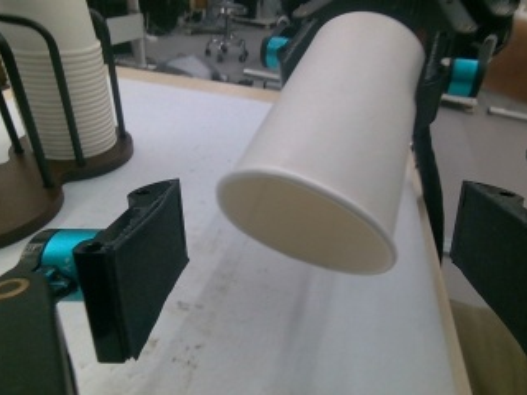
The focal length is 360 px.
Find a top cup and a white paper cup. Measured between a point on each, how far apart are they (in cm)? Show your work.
Top cup: pixel (61, 15), depth ≈ 27.5 cm
White paper cup: pixel (343, 199), depth ≈ 9.9 cm
Offset in the image plane ≈ 23.8 cm
Depth offset = 27.5 − 9.9 = 17.6 cm
Straight-line distance = √(offset in the image plane² + depth offset²) = √(23.8² + 17.6²) = 29.6 cm
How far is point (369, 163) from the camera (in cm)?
10.9
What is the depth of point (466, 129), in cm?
259.5
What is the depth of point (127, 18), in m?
2.68
